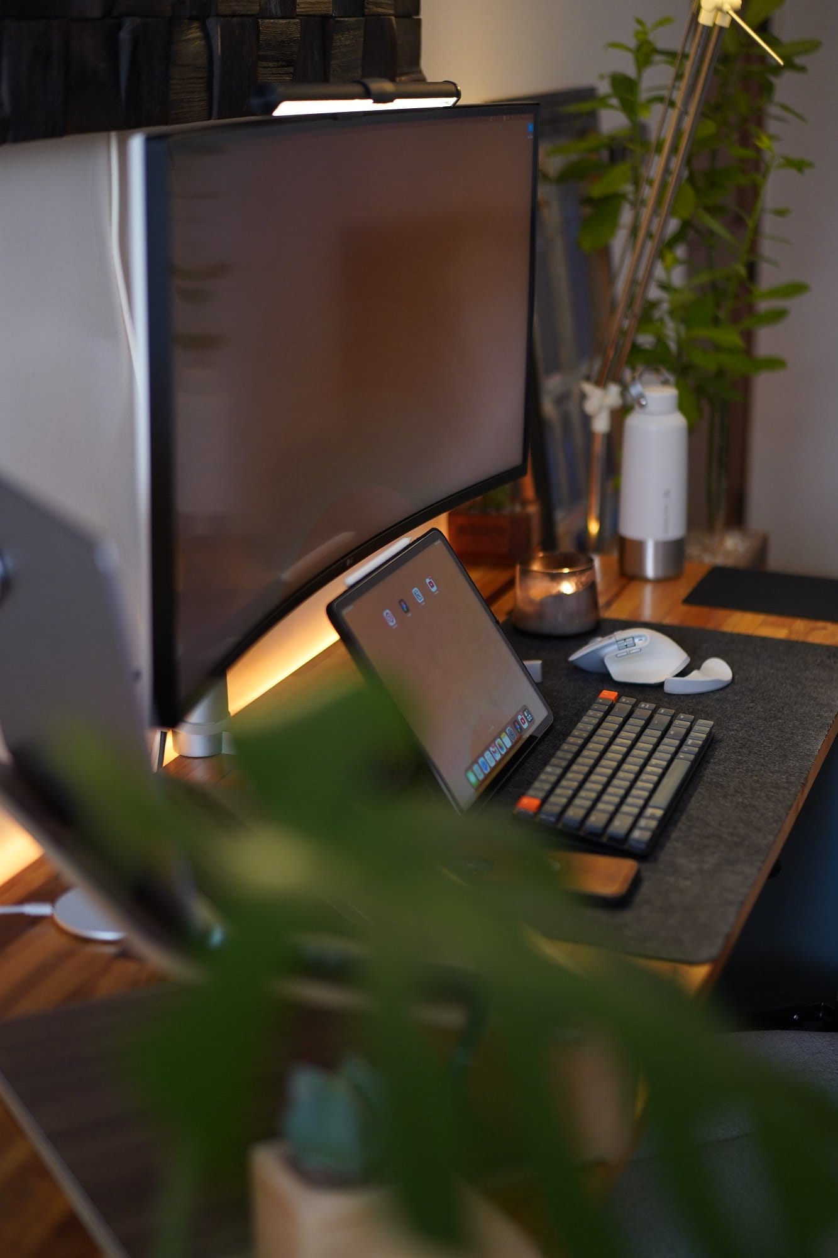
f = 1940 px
The white water bottle near (654,488) and the curved monitor near (324,356) sit about 0.79 metres from each other.
In terms of distance to the camera, between the white wireless mouse near (633,656) and the white water bottle near (654,488) the larger belongs to the white water bottle.
End to end, the white water bottle near (654,488) spans about 0.23 metres.
The breadth of the white water bottle near (654,488) is about 0.08 metres.
The span of the white wireless mouse near (633,656) along its longest direction is 0.12 metres.
